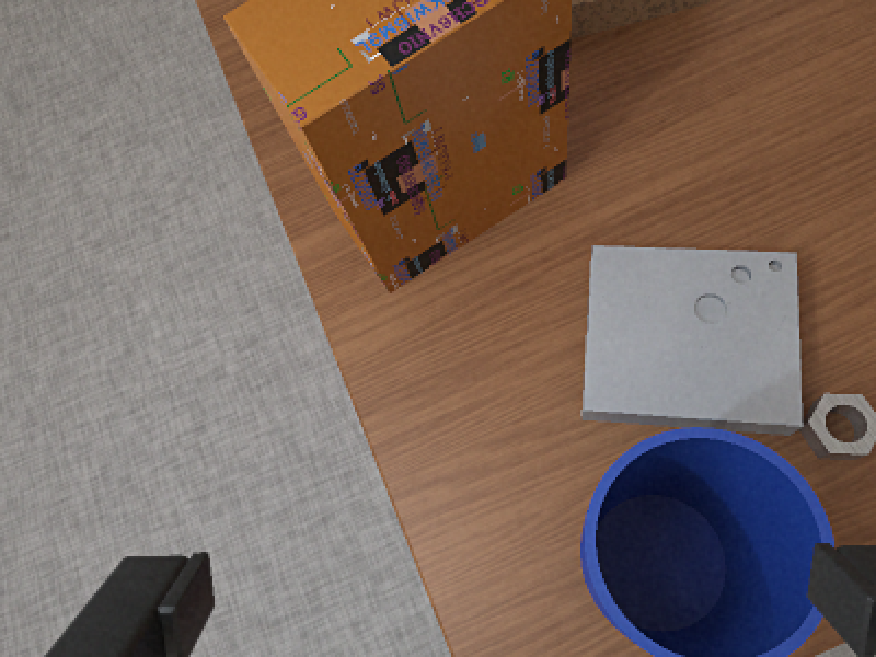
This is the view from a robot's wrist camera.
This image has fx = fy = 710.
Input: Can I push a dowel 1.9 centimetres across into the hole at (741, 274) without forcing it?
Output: no
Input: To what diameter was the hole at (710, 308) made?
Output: 1.8 centimetres
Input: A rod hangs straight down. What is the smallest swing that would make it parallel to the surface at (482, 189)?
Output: 0°
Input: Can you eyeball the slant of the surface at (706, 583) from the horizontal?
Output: 0°
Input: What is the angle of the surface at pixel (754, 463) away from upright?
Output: 2°
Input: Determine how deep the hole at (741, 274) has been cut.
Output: 0.5 centimetres
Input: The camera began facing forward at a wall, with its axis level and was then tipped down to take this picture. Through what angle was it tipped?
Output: 67°
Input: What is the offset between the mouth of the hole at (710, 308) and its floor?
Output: 0.4 centimetres
